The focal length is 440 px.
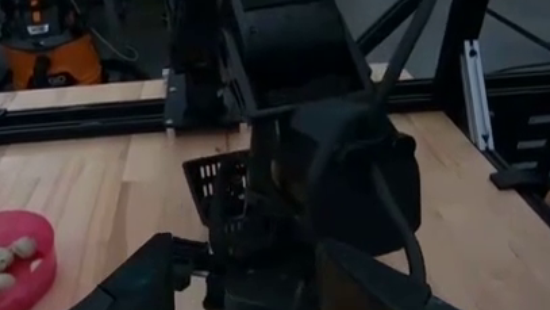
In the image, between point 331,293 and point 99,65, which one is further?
point 99,65

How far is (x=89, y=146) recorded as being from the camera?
612 millimetres

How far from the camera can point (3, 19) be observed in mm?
2363

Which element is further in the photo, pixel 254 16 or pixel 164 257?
pixel 254 16

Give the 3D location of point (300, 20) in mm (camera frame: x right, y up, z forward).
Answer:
(13, 73, 249)

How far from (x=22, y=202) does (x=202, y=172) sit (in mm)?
232

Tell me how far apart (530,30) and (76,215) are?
3520 mm

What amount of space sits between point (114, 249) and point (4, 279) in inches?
4.25

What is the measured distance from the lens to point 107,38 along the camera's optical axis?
9.522ft

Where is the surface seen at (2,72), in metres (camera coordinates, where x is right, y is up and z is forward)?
(-1.749, 0.532, 2.665)

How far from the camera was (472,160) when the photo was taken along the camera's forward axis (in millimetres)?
595

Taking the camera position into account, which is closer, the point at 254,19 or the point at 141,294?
the point at 141,294

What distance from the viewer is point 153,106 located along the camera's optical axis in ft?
2.23

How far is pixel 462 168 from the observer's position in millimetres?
578

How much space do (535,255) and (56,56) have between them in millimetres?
2350

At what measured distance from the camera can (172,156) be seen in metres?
0.59

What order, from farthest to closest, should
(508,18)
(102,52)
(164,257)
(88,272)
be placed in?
(508,18) > (102,52) > (88,272) > (164,257)

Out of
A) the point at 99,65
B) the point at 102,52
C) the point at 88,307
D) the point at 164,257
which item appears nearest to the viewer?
the point at 88,307

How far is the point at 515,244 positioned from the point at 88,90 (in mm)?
673

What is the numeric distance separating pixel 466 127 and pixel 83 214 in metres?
0.53

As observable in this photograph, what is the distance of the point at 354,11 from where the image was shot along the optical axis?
356.2cm

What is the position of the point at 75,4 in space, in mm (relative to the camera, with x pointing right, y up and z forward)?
(-1157, 866, 2473)

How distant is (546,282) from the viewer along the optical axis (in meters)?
0.43
